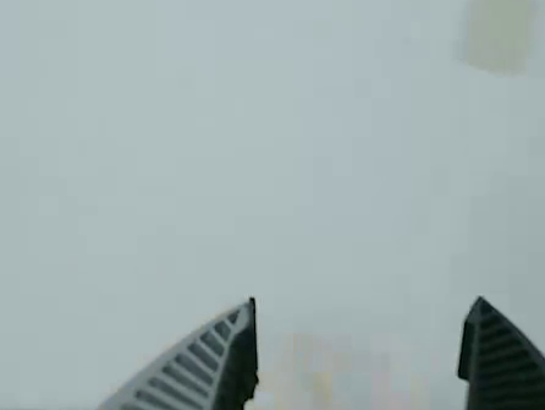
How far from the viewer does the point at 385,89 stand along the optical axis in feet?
1.24

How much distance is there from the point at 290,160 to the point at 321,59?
0.250 feet

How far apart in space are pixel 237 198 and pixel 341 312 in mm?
132

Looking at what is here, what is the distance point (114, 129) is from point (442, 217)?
0.25 meters

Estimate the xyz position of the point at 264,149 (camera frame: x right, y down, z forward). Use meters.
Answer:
(-0.006, -0.039, 0.399)

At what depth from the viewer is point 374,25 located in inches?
14.05

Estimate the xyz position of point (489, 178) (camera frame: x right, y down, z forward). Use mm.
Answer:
(162, -20, 409)

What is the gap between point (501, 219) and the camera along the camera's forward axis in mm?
423

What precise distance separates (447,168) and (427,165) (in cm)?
1.6

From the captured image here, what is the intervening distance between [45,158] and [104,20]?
109 mm

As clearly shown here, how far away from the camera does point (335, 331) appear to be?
0.47 meters

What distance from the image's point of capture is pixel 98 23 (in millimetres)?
355

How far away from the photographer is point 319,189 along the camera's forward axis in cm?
41.3

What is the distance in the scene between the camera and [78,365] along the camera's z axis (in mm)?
447

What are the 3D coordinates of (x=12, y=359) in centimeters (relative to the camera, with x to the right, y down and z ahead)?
(-19.8, 11.8, 43.6)

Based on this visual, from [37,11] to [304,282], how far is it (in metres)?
0.27

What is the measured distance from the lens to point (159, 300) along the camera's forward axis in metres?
0.45

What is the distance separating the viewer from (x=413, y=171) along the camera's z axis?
16.02 inches
